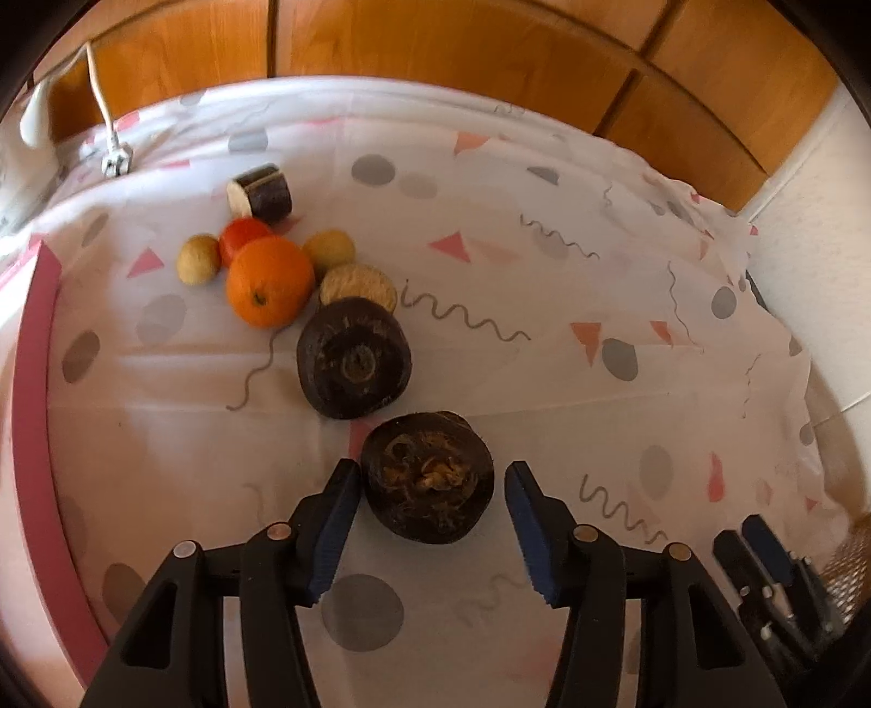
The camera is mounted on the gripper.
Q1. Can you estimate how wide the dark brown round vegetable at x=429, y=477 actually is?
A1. 1.7 inches

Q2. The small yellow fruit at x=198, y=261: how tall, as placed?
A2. 0.8 inches

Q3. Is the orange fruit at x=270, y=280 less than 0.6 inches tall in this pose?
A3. No

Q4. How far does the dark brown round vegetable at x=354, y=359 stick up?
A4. 1.4 inches

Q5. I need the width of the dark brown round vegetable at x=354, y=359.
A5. 1.6 inches

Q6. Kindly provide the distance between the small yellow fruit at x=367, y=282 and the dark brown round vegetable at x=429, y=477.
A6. 3.2 inches

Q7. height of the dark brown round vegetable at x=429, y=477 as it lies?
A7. 1.0 inches

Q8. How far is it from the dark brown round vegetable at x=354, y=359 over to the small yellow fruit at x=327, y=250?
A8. 2.4 inches

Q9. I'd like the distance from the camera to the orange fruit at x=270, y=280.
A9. 4.5 inches

